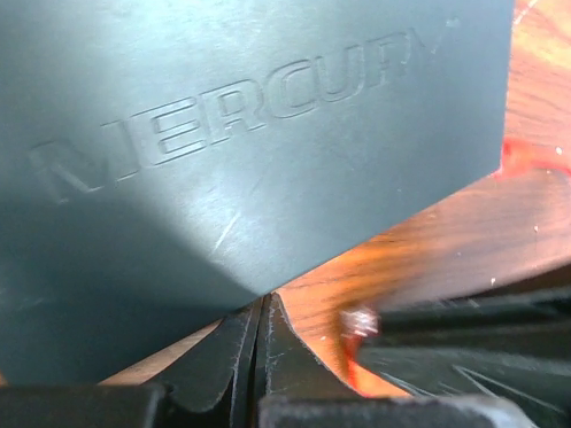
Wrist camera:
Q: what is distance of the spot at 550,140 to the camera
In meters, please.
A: Looks like 0.218 m.
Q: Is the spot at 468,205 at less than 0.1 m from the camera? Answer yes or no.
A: No.
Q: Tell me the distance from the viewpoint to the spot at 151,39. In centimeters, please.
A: Depth: 8.2 cm.
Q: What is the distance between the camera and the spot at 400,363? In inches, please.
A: Somewhere near 6.4 in.
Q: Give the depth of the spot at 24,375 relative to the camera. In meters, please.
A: 0.091 m or so.
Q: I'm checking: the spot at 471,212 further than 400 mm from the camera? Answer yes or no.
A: No.
